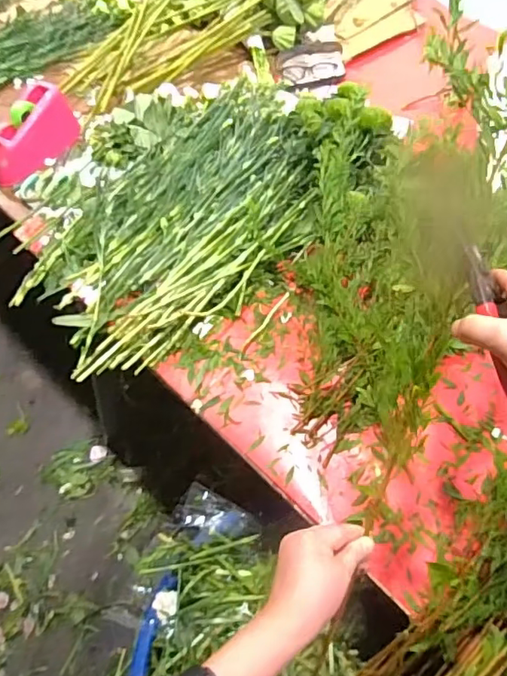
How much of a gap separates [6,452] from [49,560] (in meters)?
0.39

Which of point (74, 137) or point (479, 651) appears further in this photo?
point (74, 137)

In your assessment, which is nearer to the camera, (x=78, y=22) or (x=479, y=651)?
(x=479, y=651)

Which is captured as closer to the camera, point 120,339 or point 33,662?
point 120,339

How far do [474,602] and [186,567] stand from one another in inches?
19.14

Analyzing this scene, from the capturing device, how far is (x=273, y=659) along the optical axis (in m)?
0.44

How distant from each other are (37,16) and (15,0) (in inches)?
6.37

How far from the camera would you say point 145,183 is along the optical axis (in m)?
1.03

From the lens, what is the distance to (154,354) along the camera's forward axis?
33.88 inches

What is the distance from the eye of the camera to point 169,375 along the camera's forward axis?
0.85 m

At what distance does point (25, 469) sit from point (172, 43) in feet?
4.18

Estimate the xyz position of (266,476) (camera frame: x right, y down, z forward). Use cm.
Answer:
(2.5, 19.2, 74.6)

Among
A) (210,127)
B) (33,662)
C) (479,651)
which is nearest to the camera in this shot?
(479,651)

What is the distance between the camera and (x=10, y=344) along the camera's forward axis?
190.0 cm

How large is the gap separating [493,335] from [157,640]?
0.76 metres

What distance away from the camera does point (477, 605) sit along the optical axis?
584 millimetres

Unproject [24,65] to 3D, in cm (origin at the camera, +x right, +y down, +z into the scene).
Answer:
(-55.2, -68.3, 139.2)

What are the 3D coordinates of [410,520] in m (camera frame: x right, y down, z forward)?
(0.216, 0.243, 0.685)

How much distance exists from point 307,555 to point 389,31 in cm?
135.2

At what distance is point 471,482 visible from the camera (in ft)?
2.30

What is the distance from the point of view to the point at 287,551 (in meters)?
0.51

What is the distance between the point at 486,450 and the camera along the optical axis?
28.34 inches

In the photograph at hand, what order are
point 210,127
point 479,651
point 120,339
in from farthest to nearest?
1. point 210,127
2. point 120,339
3. point 479,651
